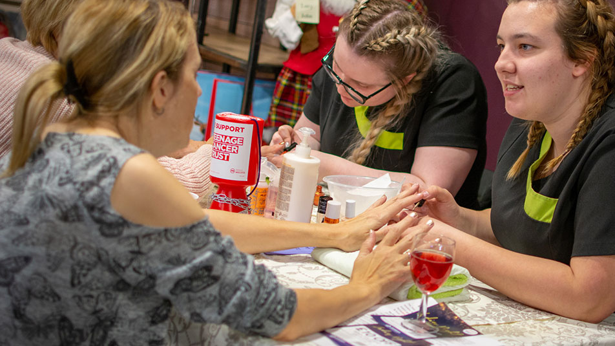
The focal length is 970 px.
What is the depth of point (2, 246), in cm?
144.7
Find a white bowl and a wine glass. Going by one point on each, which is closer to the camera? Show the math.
White bowl: pixel (358, 191), depth ~ 206.6 cm
Wine glass: pixel (429, 272), depth ~ 164.5 cm
Comparison: 164.5 < 206.6
Closer: wine glass
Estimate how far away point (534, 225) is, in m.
1.970
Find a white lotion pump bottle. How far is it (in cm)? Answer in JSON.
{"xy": [298, 182], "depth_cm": 196.8}
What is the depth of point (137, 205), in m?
1.438
